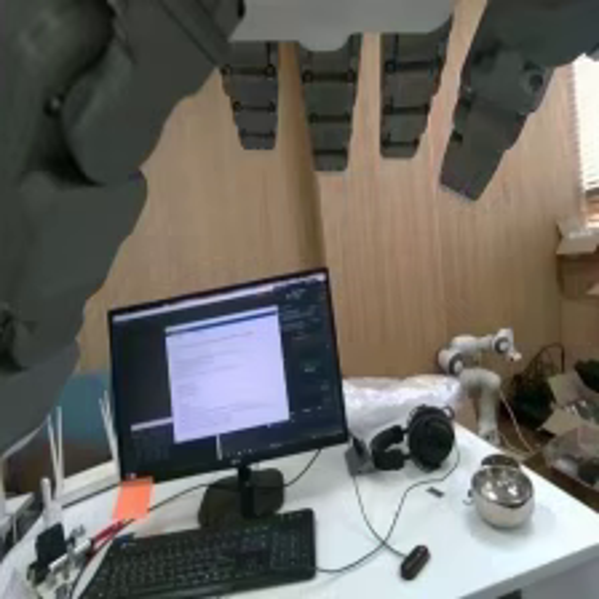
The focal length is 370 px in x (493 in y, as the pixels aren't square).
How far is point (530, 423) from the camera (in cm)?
271.6
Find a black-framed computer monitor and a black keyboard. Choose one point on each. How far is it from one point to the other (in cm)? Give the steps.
Black-framed computer monitor: pixel (239, 378), depth: about 88.9 cm
Black keyboard: pixel (276, 549), depth: about 70.6 cm
Gap across the image: about 24.4 cm
Depth gap = 88.9 - 70.6 = 18.3 cm
Distance = sqrt(gap across the image^2 + depth gap^2) = sqrt(24.4^2 + 18.3^2) = 30.5 cm
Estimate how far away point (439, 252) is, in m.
2.698
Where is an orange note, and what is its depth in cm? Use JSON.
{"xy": [135, 496], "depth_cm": 83.2}
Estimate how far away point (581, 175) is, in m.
3.045
